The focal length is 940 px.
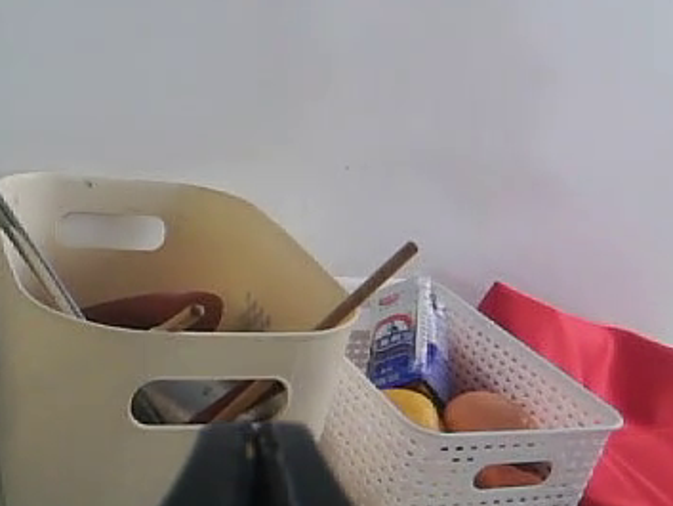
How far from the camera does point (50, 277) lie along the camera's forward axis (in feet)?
1.607

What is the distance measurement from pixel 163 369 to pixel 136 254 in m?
0.248

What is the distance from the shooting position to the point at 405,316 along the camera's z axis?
0.660 metres

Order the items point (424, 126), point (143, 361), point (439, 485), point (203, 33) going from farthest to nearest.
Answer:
point (424, 126) → point (203, 33) → point (439, 485) → point (143, 361)

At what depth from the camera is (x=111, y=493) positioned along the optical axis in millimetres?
430

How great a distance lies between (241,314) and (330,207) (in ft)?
0.394

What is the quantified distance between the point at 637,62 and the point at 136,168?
0.398 metres

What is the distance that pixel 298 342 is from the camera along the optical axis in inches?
17.12

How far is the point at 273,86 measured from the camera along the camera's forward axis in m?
0.628

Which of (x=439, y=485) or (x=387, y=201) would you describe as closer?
(x=439, y=485)

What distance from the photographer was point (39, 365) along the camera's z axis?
0.418 metres

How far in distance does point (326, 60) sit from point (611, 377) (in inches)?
14.24

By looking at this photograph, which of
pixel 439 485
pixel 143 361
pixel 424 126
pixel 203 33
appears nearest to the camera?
pixel 143 361

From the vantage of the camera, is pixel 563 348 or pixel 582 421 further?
pixel 563 348

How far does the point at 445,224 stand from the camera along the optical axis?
2.423 feet

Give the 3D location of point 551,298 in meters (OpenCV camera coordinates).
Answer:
(0.181, 0.039, 0.817)

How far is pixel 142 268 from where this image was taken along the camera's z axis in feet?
2.125

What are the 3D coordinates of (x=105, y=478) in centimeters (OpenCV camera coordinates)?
(-10.6, 10.3, 42.5)

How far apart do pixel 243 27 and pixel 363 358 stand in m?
0.238

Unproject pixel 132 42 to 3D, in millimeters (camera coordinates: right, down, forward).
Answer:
(-127, -131, 575)

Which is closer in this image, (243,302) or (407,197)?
(243,302)

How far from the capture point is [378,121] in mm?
674

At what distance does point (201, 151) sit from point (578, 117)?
0.305m
